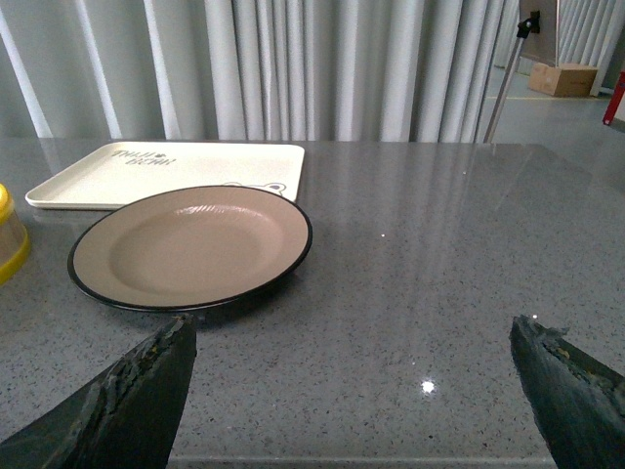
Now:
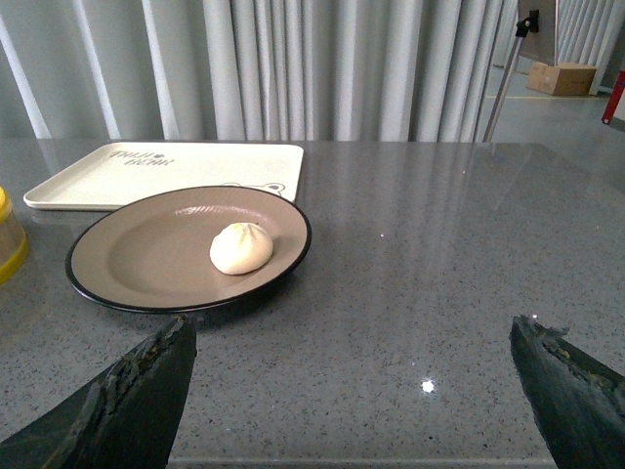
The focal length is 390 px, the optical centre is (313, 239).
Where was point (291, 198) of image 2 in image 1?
[292, 198]
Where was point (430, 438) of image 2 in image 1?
[430, 437]
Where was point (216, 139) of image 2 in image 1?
[217, 138]
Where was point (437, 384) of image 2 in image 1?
[437, 383]
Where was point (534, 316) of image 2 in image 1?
[534, 316]
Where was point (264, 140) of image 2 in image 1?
[265, 140]
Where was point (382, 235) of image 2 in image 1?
[383, 236]
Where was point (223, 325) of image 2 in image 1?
[224, 324]
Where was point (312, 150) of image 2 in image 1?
[314, 151]
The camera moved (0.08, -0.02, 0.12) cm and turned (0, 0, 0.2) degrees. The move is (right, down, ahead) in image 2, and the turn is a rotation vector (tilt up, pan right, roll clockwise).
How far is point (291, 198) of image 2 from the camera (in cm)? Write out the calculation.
Same point in image 1: (292, 198)
Lens distortion: small
Corrected for the turn = (292, 198) rotated by (0, 0, -0.2) degrees = (292, 198)
Shift in x = 292 − 291 = 1 px, too small to triangulate
Depth ≈ 54.7 cm
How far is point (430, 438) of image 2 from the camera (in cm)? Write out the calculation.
Same point in image 1: (430, 437)
Lens distortion: small
Corrected for the turn = (430, 437) rotated by (0, 0, -0.2) degrees = (431, 437)
Shift in x = 431 − 430 = 1 px, too small to triangulate
Depth ≈ 24.5 cm
